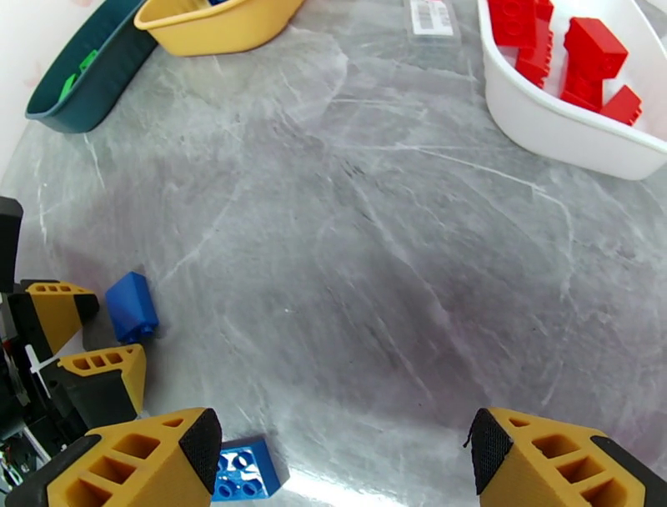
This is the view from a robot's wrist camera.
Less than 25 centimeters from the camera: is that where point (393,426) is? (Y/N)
Y
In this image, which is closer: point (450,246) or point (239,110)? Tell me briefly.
Measured from the camera, the closer of point (450,246) and point (239,110) is point (450,246).
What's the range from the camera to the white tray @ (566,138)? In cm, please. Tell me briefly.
The range from the camera to the white tray @ (566,138) is 15.4 centimeters.
